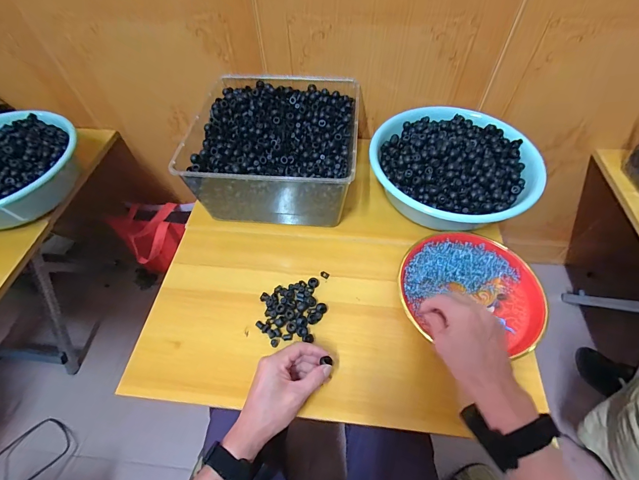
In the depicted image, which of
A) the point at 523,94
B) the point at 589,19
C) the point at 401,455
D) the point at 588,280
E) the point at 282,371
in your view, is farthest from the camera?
the point at 588,280

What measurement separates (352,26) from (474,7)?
0.20 m

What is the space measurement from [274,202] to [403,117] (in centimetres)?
31.5

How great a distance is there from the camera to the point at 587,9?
519 mm

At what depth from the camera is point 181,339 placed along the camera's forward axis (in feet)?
1.67

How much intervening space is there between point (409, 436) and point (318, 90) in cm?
63.3

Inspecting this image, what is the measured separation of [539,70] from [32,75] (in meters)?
1.07

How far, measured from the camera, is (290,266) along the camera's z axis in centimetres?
65.2

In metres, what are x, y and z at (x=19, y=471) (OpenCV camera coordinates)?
(-0.754, 0.581, 0.820)

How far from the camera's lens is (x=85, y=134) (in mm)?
680

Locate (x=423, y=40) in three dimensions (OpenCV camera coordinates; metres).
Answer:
(0.185, -0.355, 0.582)

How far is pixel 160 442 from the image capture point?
84.2 cm

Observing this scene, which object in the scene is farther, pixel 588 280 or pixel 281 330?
pixel 588 280

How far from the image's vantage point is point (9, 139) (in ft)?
2.07

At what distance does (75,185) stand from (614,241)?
1.36m

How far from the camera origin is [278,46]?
616 mm

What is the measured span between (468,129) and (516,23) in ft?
0.58

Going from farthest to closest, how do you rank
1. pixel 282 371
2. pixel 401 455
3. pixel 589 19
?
pixel 589 19 → pixel 401 455 → pixel 282 371

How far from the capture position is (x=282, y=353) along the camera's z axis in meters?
0.42

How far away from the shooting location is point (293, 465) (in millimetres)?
803

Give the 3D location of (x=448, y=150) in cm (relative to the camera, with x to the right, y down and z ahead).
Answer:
(22.3, -15.3, 56.3)

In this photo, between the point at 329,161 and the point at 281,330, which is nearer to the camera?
the point at 281,330

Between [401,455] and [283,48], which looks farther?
[283,48]
